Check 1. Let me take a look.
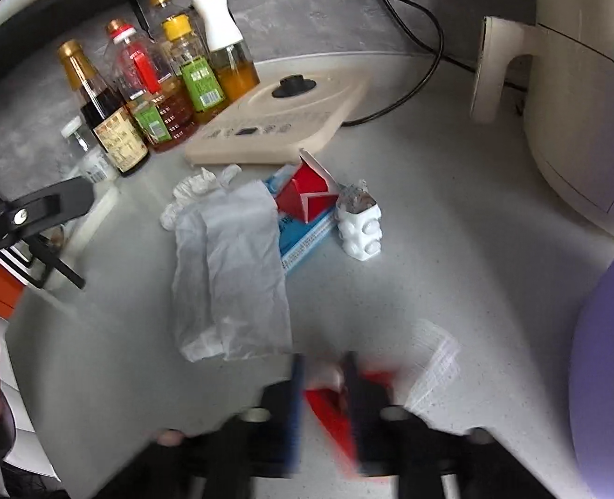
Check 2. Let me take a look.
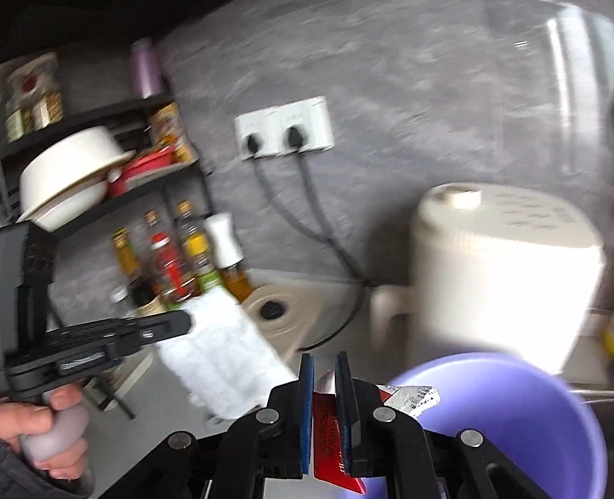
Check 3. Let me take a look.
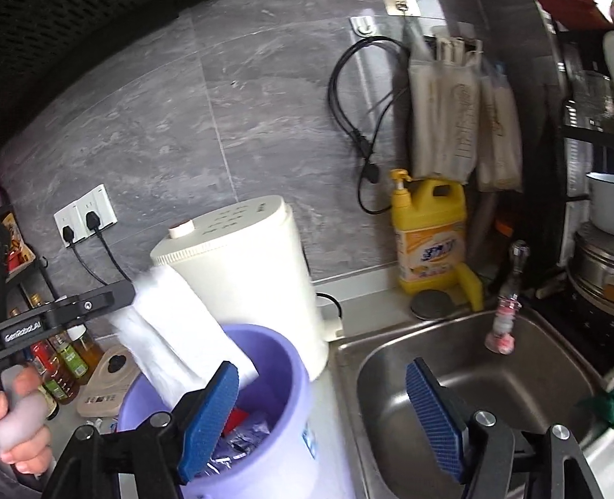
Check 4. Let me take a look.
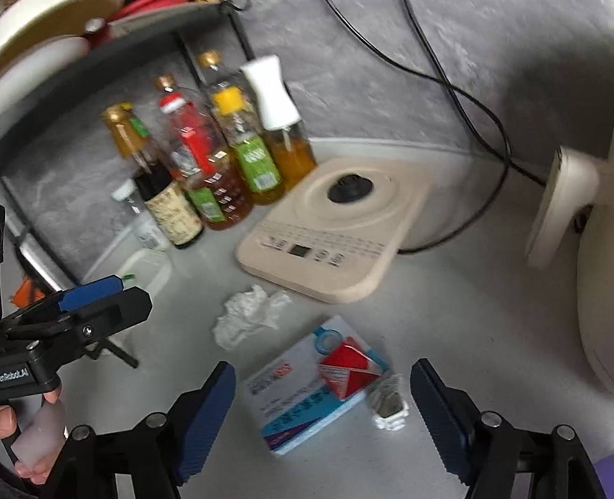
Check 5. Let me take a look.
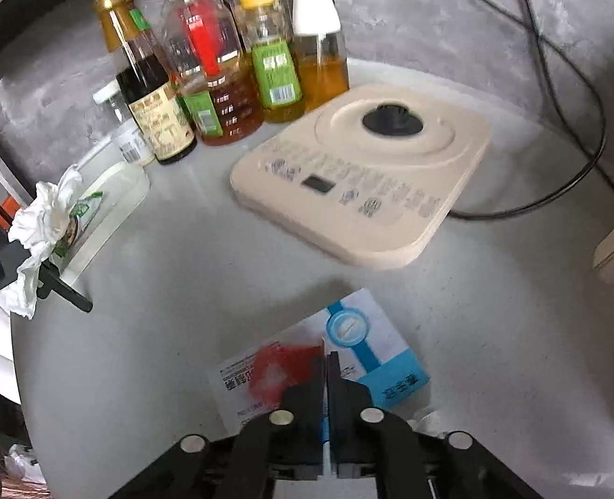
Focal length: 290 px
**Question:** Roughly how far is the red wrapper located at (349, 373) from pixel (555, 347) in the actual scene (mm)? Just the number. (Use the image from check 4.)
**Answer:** 174

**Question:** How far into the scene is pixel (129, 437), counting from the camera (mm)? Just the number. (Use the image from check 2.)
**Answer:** 326

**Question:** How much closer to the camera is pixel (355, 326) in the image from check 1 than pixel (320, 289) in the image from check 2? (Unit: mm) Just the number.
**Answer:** 417

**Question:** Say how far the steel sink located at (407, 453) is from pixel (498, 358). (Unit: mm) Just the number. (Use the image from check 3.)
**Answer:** 258

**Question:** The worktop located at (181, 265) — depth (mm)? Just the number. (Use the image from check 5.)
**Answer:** 219

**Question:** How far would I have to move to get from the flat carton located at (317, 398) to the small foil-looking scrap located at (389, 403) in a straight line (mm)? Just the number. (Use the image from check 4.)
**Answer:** 55

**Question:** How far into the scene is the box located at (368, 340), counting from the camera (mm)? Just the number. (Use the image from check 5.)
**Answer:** 136

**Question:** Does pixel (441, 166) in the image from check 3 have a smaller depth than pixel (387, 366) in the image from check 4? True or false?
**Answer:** False

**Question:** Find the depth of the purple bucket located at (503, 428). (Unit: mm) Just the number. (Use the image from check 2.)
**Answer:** 182

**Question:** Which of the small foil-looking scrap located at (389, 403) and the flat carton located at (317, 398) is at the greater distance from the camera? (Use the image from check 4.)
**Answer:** flat carton

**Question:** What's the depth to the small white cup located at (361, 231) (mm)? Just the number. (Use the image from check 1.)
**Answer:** 153

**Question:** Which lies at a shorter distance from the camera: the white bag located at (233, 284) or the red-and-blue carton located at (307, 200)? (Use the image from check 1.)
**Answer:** white bag

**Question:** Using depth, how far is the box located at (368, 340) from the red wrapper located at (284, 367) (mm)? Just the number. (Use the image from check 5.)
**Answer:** 44

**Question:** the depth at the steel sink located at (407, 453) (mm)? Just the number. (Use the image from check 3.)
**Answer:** 379

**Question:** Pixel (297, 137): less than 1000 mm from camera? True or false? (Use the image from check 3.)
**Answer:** True

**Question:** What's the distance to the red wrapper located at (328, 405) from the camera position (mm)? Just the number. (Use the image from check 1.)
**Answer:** 101

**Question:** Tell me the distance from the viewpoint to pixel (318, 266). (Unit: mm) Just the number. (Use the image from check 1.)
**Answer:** 179

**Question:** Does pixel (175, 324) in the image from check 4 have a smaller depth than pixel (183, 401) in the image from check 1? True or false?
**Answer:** False

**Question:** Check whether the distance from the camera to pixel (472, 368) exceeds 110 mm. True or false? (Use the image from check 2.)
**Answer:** True

